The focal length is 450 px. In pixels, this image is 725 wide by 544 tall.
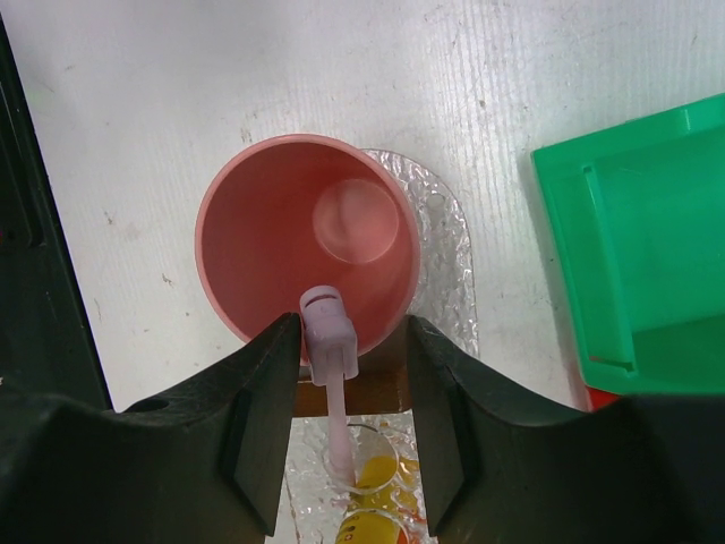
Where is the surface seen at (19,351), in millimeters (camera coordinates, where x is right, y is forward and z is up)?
(-241, 312, -58)

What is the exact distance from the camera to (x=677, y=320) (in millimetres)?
233

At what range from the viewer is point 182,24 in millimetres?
247

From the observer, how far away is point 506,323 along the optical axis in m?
0.252

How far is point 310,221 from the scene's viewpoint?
0.810 feet

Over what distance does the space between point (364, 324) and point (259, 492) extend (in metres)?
0.090

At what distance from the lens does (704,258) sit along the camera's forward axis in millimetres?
226

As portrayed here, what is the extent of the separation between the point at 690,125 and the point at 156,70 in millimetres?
261

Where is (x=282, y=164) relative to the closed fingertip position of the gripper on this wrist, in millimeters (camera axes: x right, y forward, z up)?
(-26, 17, 58)

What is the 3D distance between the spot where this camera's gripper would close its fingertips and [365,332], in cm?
1.7

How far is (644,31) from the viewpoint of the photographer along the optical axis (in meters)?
0.211

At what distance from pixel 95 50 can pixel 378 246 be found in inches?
7.97

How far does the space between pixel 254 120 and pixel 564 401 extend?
0.787ft

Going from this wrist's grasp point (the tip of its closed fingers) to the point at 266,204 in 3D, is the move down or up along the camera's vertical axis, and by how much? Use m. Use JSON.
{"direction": "up", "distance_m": 0.047}

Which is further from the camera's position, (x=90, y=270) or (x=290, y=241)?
(x=90, y=270)

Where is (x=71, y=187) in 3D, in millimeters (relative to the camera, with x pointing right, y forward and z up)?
(-183, 280, 53)

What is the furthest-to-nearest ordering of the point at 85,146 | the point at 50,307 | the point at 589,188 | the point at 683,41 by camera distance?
1. the point at 50,307
2. the point at 85,146
3. the point at 683,41
4. the point at 589,188

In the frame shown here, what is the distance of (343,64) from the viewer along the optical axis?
237 mm

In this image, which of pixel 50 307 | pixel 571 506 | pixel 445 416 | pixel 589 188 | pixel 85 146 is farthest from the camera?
pixel 50 307

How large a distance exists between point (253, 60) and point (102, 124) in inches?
4.07

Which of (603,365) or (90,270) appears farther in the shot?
(90,270)

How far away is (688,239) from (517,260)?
84mm

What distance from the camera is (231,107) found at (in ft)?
0.828

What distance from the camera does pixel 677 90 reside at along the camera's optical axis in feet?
0.702

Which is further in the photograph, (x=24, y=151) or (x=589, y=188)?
(x=24, y=151)

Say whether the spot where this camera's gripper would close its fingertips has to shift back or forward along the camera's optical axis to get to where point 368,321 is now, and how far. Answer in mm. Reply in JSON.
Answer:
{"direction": "forward", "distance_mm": 26}

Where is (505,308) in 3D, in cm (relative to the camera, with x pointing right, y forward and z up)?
(8.2, 25.0, -2.2)
